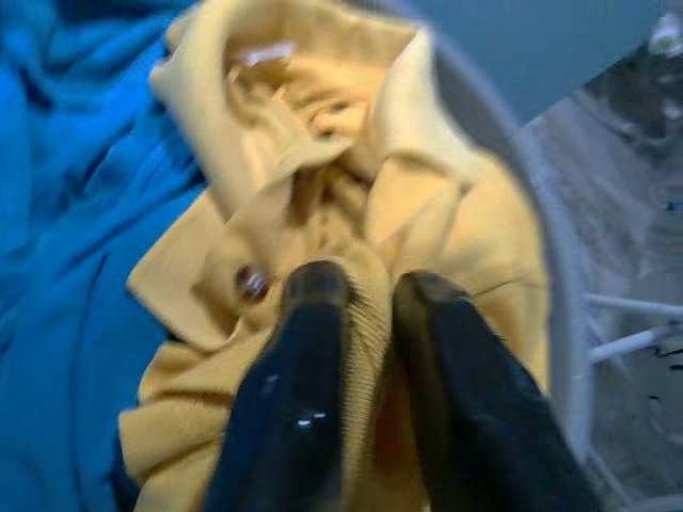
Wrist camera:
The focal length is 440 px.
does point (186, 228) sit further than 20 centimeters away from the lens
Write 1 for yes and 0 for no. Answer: 0
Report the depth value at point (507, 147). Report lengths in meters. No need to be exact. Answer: about 0.23 meters
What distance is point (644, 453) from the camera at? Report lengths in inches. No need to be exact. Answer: about 39 inches
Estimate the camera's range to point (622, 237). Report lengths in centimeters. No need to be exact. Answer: about 118 centimeters
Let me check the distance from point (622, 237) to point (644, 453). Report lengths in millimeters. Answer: about 541 millimeters
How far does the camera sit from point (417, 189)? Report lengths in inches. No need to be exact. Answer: about 6 inches
